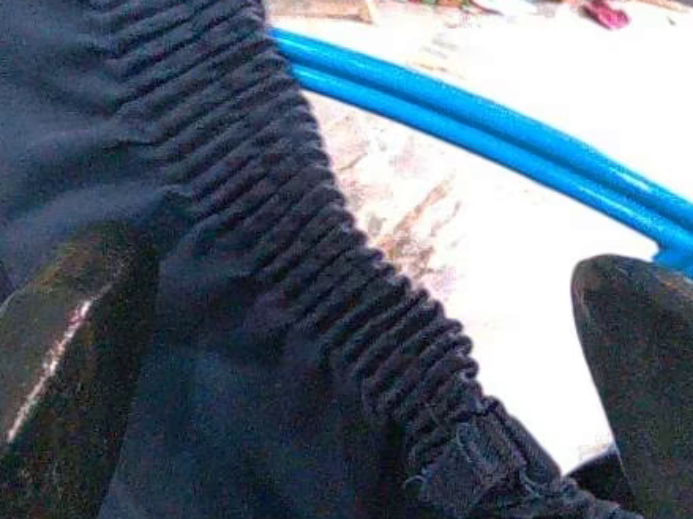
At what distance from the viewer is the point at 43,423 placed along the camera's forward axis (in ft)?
0.203

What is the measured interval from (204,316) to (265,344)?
0.012 metres

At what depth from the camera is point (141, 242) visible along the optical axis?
8.9 cm

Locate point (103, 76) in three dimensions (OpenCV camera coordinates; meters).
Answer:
(-0.041, -0.031, 0.106)

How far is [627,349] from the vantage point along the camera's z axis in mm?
89

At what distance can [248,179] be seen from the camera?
107mm

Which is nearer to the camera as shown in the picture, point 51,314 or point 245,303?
point 51,314

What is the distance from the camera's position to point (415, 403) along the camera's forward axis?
0.111m

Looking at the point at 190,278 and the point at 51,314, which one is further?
the point at 190,278

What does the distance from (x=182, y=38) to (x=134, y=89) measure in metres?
0.012

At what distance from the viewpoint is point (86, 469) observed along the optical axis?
7.2cm

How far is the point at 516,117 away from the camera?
4.46 inches

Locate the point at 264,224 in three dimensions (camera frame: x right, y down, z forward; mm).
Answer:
(-14, -6, 108)

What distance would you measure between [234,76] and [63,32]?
30 mm

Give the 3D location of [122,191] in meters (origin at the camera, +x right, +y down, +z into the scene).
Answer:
(-0.038, -0.011, 0.106)

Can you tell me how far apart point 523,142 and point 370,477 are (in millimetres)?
65

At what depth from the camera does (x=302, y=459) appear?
11.4 centimetres

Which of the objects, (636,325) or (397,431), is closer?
(636,325)

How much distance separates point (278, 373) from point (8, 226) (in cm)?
5.3

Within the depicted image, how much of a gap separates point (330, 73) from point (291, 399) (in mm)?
57

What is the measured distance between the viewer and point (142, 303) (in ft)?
0.293
